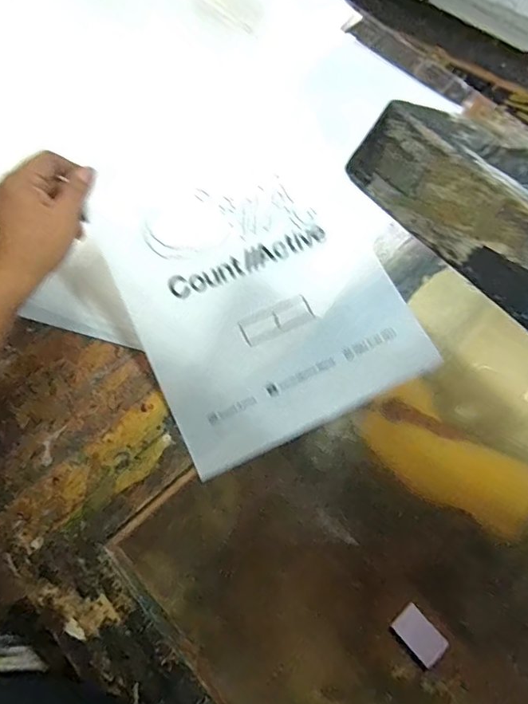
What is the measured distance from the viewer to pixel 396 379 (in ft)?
1.59

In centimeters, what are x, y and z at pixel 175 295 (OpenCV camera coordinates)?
(-8.9, -5.7, 48.7)

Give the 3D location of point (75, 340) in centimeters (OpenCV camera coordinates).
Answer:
(-19.4, -1.2, 49.8)

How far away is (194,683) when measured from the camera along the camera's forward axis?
0.40 meters

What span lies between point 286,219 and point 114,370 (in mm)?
243

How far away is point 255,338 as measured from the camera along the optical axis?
19.65 inches

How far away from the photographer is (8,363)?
0.49 m

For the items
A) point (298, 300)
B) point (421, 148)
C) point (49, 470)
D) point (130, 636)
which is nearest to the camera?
point (421, 148)

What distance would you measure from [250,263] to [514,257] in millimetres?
374

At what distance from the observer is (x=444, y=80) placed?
64.8cm

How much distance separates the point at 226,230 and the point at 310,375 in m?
0.18

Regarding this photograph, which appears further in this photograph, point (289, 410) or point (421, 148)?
point (289, 410)

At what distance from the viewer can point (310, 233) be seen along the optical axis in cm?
52.8

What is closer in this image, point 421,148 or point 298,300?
point 421,148

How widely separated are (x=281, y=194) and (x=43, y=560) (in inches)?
16.74

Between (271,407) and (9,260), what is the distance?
0.27 m

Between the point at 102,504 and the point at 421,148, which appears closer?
the point at 421,148

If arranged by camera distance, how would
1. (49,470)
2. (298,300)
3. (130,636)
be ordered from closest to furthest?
(130,636) < (49,470) < (298,300)

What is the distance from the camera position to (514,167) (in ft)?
0.78

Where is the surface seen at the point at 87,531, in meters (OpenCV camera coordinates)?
(-0.158, 0.160, 0.436)

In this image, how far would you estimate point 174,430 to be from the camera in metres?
0.47

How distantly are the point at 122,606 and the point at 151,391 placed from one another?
190mm

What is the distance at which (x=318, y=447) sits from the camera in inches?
18.45
